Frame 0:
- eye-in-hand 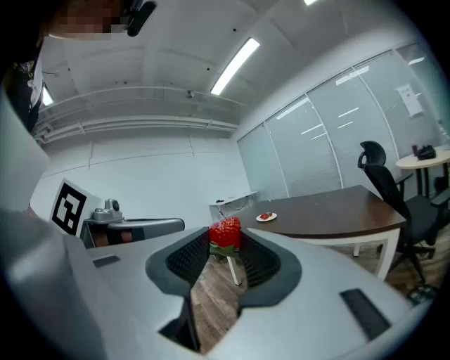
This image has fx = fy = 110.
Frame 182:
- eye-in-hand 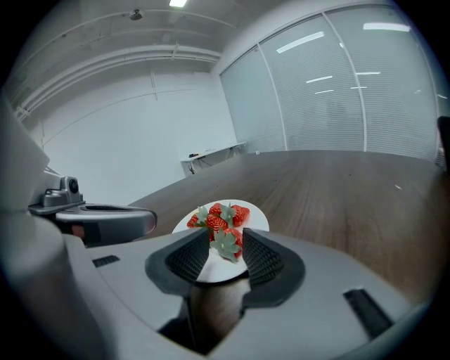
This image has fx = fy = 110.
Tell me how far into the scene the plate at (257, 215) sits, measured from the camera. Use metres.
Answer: Around 0.16 metres.
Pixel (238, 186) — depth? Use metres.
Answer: Close to 0.30 metres.
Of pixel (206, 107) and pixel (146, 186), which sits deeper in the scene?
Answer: Pixel (206, 107) is the farther one.
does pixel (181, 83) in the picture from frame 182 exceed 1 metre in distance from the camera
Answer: yep
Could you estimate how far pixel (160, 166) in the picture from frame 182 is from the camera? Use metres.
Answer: It's roughly 1.64 metres from the lens.
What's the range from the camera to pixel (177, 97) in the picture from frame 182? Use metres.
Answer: Close to 1.58 metres.
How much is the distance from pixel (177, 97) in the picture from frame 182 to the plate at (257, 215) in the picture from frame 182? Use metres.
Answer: My estimate is 2.29 metres.
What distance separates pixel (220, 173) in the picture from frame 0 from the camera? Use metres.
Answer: It's roughly 2.78 metres from the lens.
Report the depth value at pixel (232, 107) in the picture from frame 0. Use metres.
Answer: 2.82 metres.
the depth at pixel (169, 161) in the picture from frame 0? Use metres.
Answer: About 2.22 metres.
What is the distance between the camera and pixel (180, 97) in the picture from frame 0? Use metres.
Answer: I'd estimate 2.00 metres.
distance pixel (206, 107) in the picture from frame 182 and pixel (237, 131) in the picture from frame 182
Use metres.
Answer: Straight line: 0.80 metres.
